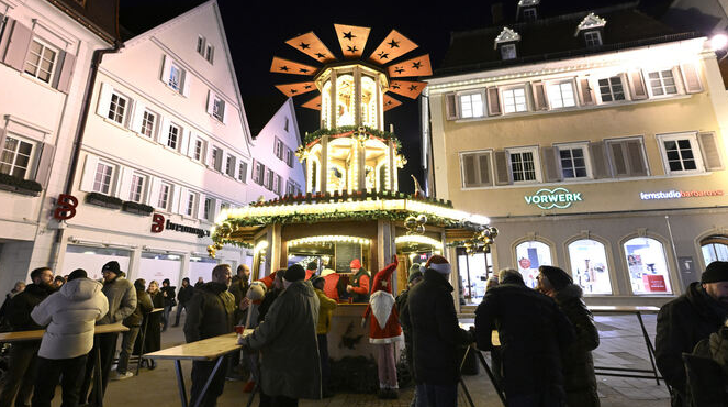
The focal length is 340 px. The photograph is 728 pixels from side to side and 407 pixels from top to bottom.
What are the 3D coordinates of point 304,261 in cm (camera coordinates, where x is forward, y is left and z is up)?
(1537, 269, -262)

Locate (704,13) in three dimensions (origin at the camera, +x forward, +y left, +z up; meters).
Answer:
(17.71, -17.91, 9.97)

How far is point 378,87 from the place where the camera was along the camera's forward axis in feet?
38.8

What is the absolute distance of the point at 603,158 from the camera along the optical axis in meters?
15.3

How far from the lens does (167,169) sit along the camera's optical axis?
52.1ft

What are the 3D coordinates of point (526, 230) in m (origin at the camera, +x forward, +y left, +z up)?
(15.26, -7.36, -1.21)

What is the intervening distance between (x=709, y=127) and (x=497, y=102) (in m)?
8.99

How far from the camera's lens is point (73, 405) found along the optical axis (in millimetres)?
4176

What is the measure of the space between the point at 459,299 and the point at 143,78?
56.9ft

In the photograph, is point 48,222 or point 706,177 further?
point 706,177

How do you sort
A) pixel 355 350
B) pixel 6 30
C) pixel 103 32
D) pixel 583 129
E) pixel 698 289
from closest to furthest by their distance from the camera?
pixel 698 289 → pixel 355 350 → pixel 6 30 → pixel 103 32 → pixel 583 129

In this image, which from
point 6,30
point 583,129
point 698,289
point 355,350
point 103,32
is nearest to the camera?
point 698,289

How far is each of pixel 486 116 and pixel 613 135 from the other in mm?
5675

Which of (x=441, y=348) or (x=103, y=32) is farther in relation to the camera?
(x=103, y=32)

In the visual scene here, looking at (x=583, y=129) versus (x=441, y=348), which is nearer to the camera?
(x=441, y=348)

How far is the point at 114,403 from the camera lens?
5.22m

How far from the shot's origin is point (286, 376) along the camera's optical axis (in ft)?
10.6

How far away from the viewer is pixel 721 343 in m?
1.98

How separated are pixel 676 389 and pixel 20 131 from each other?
51.9 ft

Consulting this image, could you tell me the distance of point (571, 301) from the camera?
3122 mm

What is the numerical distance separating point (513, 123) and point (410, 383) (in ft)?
46.6

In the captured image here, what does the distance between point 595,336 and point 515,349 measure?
92 centimetres

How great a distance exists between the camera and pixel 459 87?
17.6 meters
